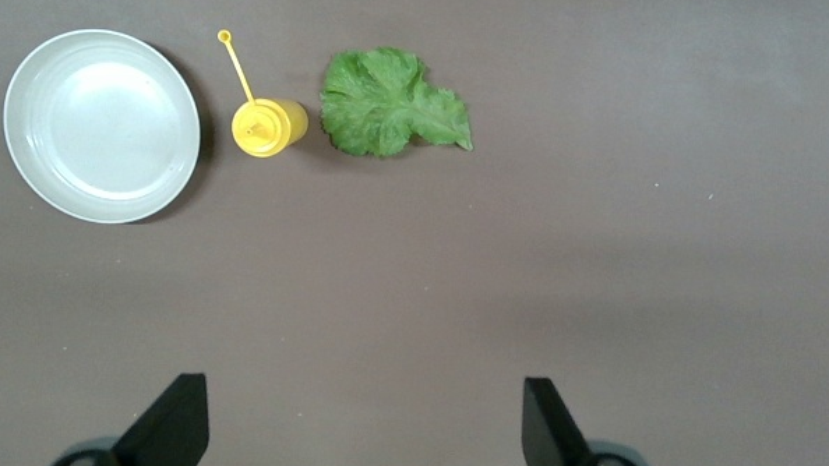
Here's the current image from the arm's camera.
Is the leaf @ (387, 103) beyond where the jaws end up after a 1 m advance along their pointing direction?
no
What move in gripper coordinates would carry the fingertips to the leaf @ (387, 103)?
0.004 m to the left, 0.106 m up and 0.420 m forward
